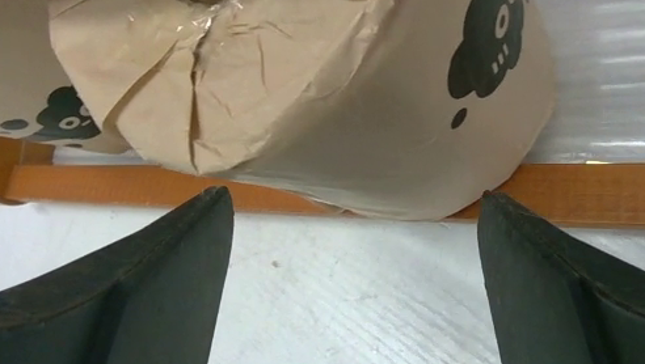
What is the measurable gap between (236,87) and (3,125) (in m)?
0.165

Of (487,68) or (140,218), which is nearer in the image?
(487,68)

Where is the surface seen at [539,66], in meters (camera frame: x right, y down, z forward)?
(0.066, -0.035, 0.166)

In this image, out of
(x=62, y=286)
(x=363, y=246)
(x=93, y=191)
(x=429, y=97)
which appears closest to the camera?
(x=62, y=286)

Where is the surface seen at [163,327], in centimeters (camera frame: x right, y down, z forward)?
(-2.7, 2.5, 10.2)

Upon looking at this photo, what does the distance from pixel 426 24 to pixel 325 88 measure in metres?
0.023

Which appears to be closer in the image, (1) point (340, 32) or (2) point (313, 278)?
(1) point (340, 32)

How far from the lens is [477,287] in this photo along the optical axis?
21.5 centimetres

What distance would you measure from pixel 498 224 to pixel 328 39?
2.30 inches

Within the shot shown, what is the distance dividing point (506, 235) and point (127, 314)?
7.5 centimetres

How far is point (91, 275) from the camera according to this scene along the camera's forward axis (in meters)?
0.092

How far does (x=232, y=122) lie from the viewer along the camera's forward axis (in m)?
0.107

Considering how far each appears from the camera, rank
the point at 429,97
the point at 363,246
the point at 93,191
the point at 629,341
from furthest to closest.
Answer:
the point at 93,191 → the point at 363,246 → the point at 429,97 → the point at 629,341

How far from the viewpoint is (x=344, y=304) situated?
244 millimetres

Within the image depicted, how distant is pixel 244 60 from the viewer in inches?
4.24

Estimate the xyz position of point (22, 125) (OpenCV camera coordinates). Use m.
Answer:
(-0.120, -0.023, 0.235)

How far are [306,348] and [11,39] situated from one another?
166mm

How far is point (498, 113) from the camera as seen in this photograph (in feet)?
0.488

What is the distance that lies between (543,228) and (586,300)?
3.3 centimetres

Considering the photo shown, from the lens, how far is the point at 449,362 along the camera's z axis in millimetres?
218

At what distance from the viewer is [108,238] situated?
0.325 m

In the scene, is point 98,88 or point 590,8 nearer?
point 98,88

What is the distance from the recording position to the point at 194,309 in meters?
0.120
